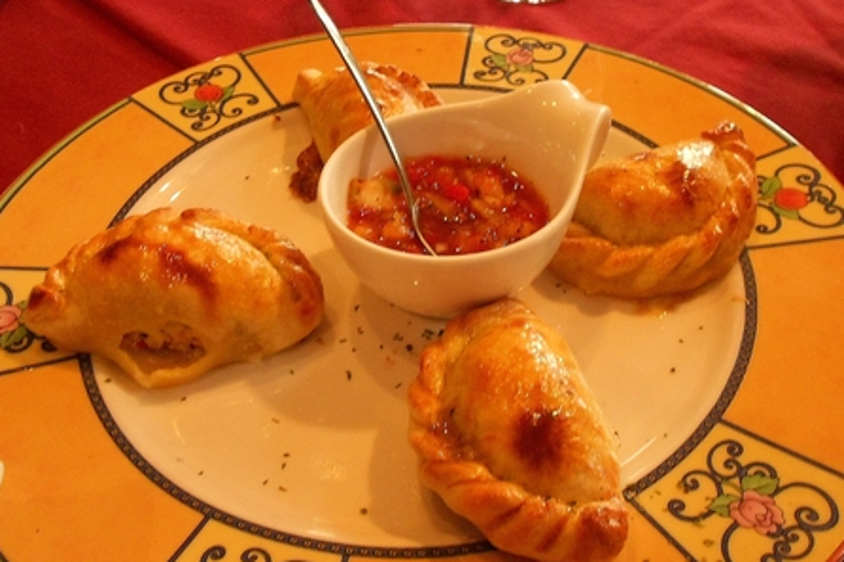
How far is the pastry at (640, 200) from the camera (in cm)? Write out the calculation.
Endpoints: (551, 262), (758, 191)
Physical size ≈ 7.4 cm
Size in the image = √((758 − 551)² + (262 − 191)²) = 219 px
Focal length ≈ 850 px
Distance = focal length × physical size / size in the image = 850 × 7.4 / 219 = 28.7 cm
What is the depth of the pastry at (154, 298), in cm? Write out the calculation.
Endpoints: (37, 336), (302, 251)
Physical size ≈ 8.4 cm
Size in the image = √((302 − 37)² + (336 − 251)²) = 278 px
Distance = focal length × physical size / size in the image = 850 × 8.4 / 278 = 25.7 cm
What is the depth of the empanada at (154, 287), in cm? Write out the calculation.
Endpoints: (35, 334), (300, 249)
Physical size ≈ 8.4 cm
Size in the image = √((300 − 35)² + (334 − 249)²) = 278 px
Distance = focal length × physical size / size in the image = 850 × 8.4 / 278 = 25.7 cm
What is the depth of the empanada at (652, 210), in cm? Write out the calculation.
Endpoints: (549, 267), (757, 195)
Physical size ≈ 7.4 cm
Size in the image = √((757 − 549)² + (267 − 195)²) = 220 px
Distance = focal length × physical size / size in the image = 850 × 7.4 / 220 = 28.6 cm
